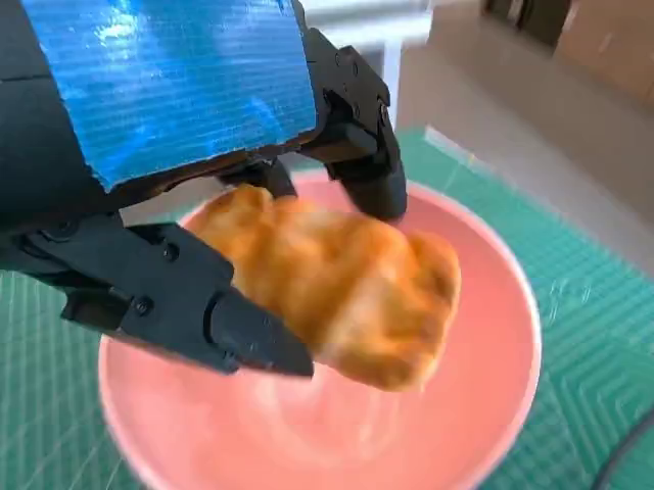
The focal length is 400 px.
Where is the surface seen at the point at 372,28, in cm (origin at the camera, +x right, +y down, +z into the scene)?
(10.5, -49.5, 89.7)

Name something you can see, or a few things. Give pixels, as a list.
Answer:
- bread [337, 296]

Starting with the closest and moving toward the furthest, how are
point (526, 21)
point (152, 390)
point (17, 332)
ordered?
point (152, 390)
point (17, 332)
point (526, 21)

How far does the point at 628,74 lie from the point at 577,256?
6.680 feet

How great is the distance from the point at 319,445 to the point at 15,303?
274 millimetres

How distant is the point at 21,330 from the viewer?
299mm

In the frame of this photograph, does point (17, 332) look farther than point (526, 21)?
No

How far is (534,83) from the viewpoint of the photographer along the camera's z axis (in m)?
2.04

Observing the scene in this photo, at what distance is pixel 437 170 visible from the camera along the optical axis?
41.7 centimetres

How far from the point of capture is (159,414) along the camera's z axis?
175mm

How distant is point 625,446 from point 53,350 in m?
0.37

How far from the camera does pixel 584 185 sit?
1.45m

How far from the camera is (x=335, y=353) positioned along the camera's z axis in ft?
0.38

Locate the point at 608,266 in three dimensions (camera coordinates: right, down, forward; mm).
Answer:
(223, 15, 313)

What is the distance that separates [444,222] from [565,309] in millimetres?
134

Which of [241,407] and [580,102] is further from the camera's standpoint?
[580,102]

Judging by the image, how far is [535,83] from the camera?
6.678 feet

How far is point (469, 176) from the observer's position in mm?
407
